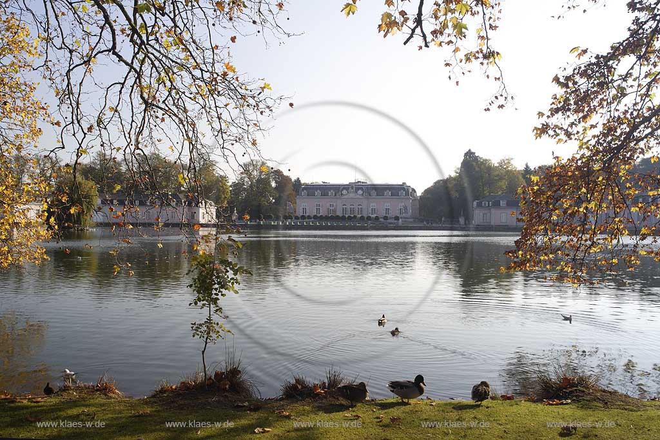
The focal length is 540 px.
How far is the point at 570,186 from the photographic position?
6801 mm

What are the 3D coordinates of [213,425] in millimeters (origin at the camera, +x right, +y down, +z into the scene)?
(-1067, 1875, 4949)

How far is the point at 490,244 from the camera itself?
1683 inches

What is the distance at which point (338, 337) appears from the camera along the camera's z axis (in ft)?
34.5

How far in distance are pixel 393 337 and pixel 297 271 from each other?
11476 mm

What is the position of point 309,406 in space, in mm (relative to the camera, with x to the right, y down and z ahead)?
(-214, 1967, 5711)

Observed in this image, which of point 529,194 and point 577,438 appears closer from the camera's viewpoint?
point 577,438

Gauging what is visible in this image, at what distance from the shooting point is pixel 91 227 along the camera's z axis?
200ft

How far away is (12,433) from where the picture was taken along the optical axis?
453cm

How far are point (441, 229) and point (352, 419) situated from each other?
2963 inches

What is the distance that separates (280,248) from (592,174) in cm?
3055

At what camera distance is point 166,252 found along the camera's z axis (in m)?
31.3

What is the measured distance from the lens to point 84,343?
977 centimetres

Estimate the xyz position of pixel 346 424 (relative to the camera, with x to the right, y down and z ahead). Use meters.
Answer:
(0.15, 1.90, 5.02)

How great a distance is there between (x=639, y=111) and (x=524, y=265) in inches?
96.9

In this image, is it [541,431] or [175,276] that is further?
[175,276]

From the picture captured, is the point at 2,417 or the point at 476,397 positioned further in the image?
the point at 476,397

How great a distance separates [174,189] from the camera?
6312mm

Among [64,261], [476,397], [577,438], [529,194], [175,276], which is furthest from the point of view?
[64,261]

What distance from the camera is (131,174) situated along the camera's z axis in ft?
18.4

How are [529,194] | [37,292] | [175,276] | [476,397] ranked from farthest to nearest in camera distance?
[175,276] > [37,292] > [529,194] > [476,397]

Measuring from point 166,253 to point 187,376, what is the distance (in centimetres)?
2397

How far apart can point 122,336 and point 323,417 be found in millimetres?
6313
